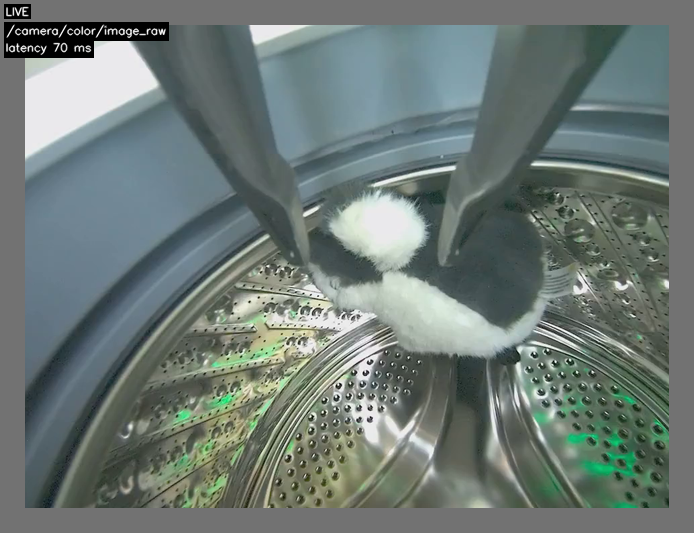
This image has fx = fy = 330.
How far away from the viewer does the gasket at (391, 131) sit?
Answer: Around 181 millimeters
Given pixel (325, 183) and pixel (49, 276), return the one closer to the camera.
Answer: Pixel (49, 276)
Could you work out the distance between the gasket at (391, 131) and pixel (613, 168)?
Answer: Around 111 millimeters
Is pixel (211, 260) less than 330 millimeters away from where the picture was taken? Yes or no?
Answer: Yes
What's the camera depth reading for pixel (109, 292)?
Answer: Around 158 millimeters
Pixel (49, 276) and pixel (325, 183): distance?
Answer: Around 133 millimeters
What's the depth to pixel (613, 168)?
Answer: Around 146 millimeters
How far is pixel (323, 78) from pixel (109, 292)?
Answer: Around 142 millimeters
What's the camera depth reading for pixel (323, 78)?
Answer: Around 156 millimeters
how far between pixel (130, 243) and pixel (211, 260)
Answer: Around 43 millimeters
